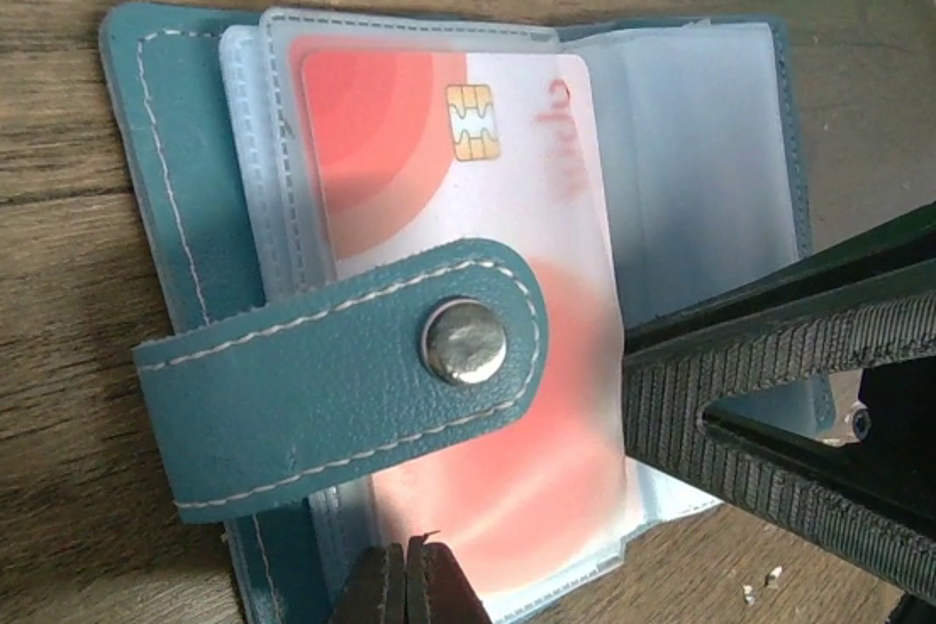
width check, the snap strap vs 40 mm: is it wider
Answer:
nope
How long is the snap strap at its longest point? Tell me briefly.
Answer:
around 46 mm
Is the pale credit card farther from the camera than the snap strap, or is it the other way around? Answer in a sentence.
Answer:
The more distant is the pale credit card.
